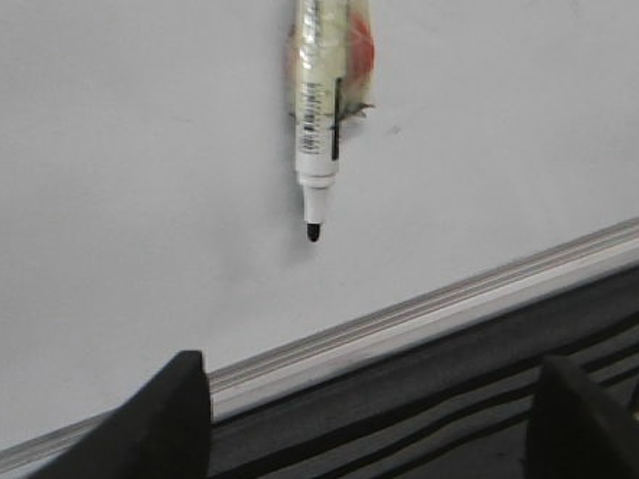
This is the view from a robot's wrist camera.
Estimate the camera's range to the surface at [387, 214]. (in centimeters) about 26 centimeters
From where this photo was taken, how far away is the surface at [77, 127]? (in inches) about 9 inches
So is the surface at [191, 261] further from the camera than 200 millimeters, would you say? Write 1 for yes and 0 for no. 1
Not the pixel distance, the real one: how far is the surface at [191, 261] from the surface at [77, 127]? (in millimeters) about 59 millimeters
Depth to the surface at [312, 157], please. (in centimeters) about 23 centimeters
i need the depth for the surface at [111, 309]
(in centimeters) about 26 centimeters
